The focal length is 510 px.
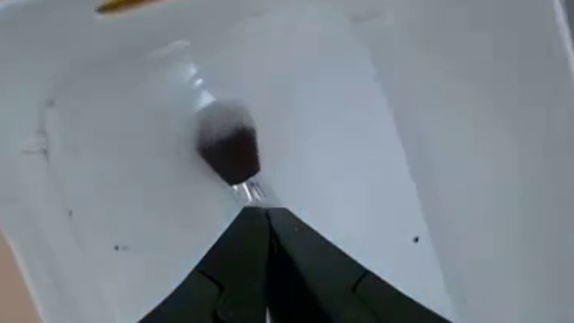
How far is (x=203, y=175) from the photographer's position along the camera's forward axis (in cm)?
17.9

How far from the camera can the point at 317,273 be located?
0.249 feet

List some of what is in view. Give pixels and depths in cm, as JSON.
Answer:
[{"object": "thin brush", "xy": [239, 170], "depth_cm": 18.2}]

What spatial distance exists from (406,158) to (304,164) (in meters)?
0.039

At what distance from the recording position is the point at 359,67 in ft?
0.623

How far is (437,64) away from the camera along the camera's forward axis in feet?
0.533

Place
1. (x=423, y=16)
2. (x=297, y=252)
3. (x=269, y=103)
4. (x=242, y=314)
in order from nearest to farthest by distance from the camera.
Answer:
1. (x=242, y=314)
2. (x=297, y=252)
3. (x=423, y=16)
4. (x=269, y=103)

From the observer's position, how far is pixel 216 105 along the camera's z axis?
177 millimetres

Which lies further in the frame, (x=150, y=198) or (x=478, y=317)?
(x=478, y=317)

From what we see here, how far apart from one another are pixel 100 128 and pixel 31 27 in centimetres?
6.7

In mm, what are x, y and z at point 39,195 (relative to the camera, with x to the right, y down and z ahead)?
(-83, 12, 162)

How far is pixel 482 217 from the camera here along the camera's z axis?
6.88 inches

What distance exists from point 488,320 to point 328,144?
0.084 metres

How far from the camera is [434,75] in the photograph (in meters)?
0.165

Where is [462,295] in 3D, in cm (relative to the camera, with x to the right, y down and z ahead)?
(6.5, 5.0, 20.1)

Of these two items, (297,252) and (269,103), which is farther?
(269,103)

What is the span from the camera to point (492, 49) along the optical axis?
0.460 feet
